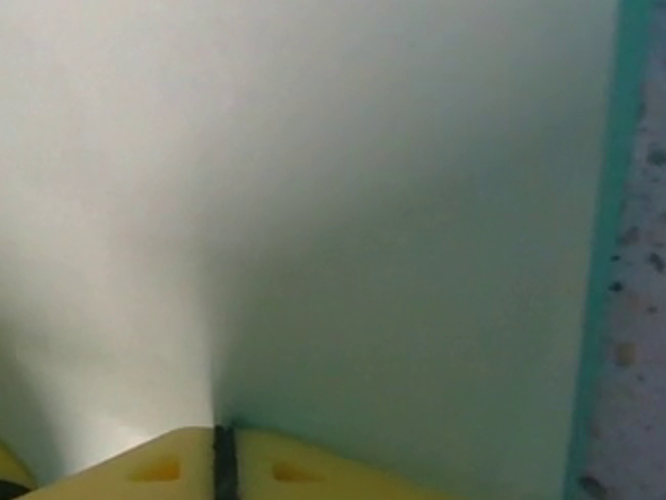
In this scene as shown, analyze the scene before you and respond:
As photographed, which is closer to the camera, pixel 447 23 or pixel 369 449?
pixel 447 23

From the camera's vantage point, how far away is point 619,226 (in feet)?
0.24

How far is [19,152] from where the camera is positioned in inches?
3.75

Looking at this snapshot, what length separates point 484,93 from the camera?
7.1 cm

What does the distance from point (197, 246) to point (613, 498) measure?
4.8 centimetres

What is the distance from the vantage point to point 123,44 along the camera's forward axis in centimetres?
8.3

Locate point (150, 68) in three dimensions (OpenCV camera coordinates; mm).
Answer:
(-19, -19, 83)

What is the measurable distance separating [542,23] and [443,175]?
1.6 centimetres

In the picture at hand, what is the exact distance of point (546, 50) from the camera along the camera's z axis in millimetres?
68

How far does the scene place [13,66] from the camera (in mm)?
91

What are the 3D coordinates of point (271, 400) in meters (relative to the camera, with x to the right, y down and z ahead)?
(-0.007, 0.017, 0.093)

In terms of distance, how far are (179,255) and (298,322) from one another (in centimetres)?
1.6

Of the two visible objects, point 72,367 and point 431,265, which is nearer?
point 431,265

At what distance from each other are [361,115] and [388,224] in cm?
1.1

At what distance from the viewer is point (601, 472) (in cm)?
8.1

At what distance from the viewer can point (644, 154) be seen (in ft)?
0.23

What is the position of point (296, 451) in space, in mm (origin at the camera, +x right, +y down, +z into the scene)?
(-4, 21, 86)

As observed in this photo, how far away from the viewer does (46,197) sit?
96mm

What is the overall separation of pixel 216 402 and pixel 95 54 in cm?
4.3

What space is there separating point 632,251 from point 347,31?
0.103 feet
